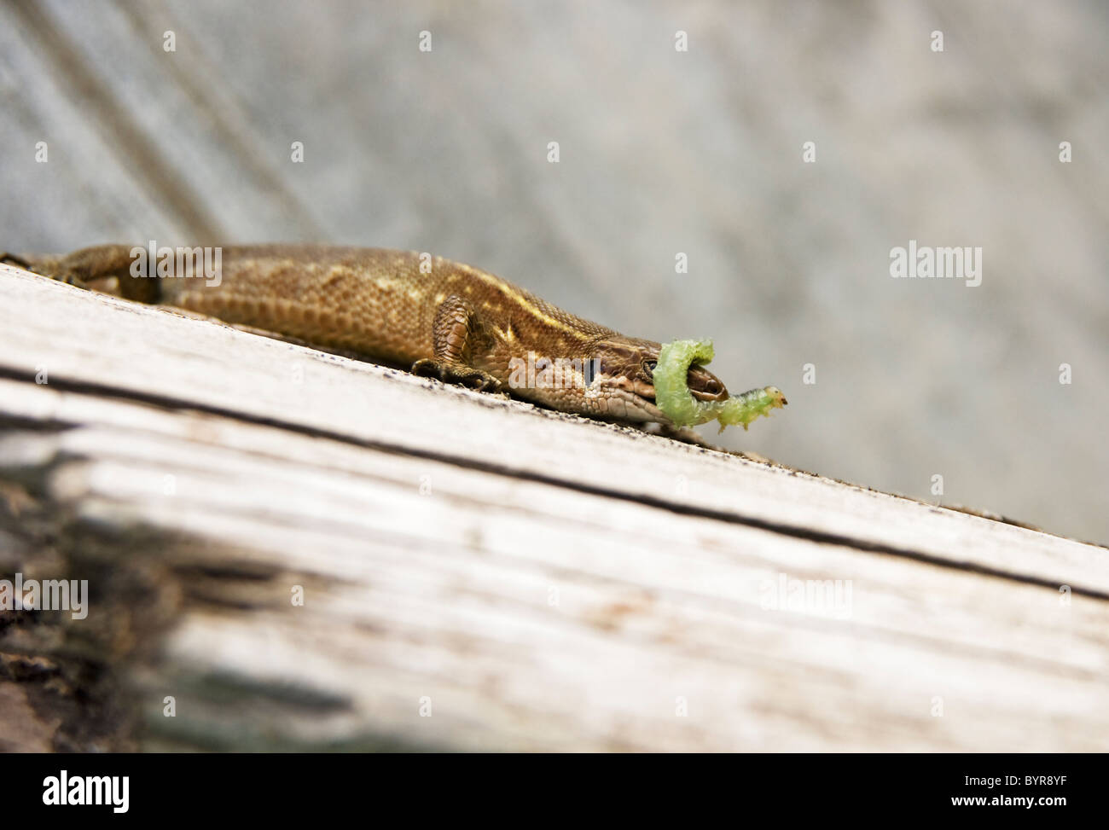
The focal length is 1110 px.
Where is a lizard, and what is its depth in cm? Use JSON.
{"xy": [405, 322], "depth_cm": 9.7}
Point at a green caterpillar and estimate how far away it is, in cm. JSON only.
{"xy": [705, 409], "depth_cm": 8.2}
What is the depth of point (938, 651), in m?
0.051
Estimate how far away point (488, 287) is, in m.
0.097
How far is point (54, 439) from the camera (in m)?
0.049
